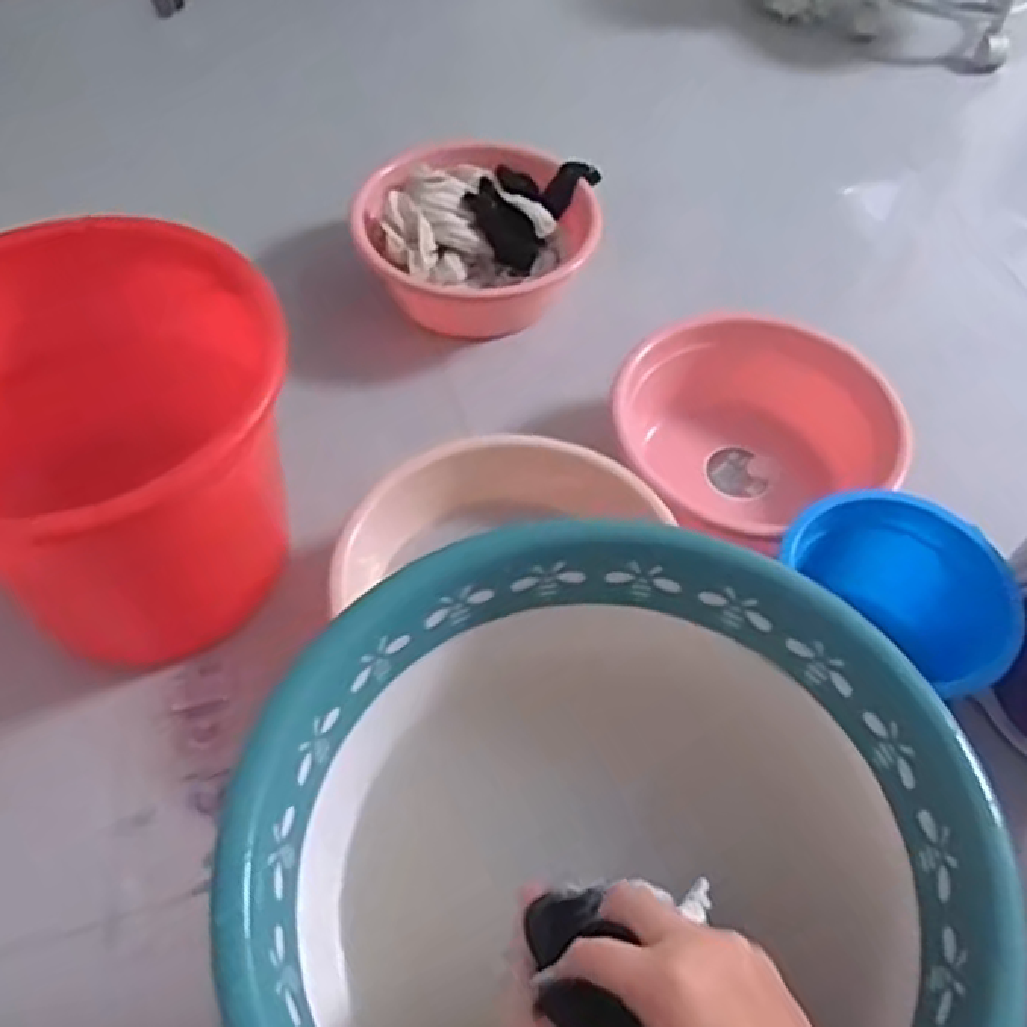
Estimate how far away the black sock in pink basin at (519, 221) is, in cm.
122.3
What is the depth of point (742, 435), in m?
0.95
